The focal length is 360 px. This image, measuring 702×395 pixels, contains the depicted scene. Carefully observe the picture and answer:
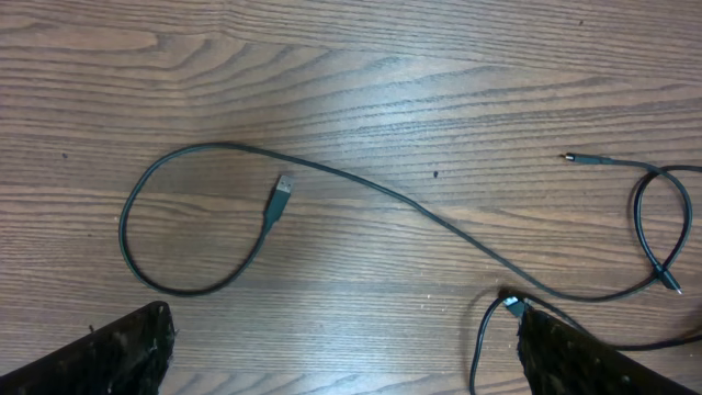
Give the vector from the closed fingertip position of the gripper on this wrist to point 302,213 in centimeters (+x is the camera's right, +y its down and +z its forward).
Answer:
(-4.1, -2.1, 20.6)

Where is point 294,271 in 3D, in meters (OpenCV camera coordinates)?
(-0.050, 0.064, 0.309)

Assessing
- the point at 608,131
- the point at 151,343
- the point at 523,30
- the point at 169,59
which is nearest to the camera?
the point at 151,343

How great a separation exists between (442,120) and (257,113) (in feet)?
0.50

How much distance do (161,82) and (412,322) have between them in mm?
292

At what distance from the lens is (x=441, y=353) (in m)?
0.34

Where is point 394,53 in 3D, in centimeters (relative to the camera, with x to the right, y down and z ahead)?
(3.4, -11.7, 28.6)

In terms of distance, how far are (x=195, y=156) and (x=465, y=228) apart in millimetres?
237

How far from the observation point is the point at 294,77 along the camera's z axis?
0.927 feet

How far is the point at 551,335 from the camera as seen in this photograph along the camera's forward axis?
3.22 inches

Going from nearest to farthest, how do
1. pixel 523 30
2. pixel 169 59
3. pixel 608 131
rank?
pixel 169 59 → pixel 523 30 → pixel 608 131

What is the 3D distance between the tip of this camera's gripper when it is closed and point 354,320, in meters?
0.24

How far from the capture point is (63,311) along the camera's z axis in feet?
0.97

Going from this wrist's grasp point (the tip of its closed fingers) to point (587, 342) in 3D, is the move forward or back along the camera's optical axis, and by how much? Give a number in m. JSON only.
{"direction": "back", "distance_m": 0.023}

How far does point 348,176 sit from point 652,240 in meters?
0.30

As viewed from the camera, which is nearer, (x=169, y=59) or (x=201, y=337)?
(x=169, y=59)

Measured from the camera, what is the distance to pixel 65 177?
279 millimetres

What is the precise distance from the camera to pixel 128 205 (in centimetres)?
28.6

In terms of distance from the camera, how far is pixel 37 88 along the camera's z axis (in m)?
0.27

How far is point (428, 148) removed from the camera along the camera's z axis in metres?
0.30

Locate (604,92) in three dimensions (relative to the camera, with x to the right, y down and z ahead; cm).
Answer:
(22.0, -9.2, 30.8)

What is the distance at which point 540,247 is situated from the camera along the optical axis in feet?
1.07

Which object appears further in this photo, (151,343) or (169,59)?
(169,59)

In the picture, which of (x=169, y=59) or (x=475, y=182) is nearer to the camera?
(x=169, y=59)

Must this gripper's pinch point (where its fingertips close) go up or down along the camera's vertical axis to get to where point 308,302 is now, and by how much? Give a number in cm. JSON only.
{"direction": "down", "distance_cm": 5.8}
